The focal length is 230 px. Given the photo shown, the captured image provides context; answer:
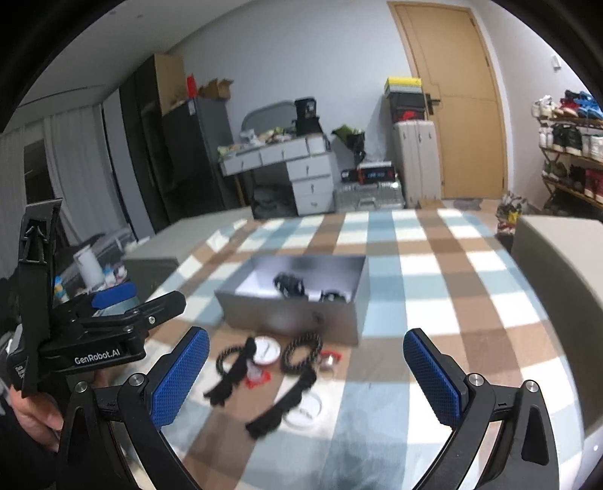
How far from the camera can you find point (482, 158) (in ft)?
5.23

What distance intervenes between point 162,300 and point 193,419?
0.14m

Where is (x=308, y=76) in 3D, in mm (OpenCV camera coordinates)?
(9, -1730, 1660)

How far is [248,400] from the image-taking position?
203 mm

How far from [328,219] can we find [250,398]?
520 millimetres

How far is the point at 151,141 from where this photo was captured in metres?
1.92

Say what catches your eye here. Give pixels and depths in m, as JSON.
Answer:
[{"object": "checked tablecloth", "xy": [433, 271], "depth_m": 0.331}, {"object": "open grey rectangular box", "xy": [294, 314], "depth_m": 0.251}]

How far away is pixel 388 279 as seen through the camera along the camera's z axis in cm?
34.1

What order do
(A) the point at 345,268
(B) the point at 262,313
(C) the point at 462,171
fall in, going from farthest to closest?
(C) the point at 462,171 > (A) the point at 345,268 > (B) the point at 262,313

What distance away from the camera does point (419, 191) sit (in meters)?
1.51

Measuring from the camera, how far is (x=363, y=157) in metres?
1.81

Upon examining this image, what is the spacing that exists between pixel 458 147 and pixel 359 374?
90.43 inches

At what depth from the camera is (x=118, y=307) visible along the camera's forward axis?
67.0 centimetres

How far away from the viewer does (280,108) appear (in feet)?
6.00

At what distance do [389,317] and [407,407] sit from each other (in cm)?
12.4

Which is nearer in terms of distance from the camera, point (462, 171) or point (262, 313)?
point (262, 313)

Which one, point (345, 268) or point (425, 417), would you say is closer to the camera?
point (425, 417)

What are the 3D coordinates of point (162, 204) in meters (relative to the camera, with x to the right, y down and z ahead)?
(-1.715, -0.674, 2.303)
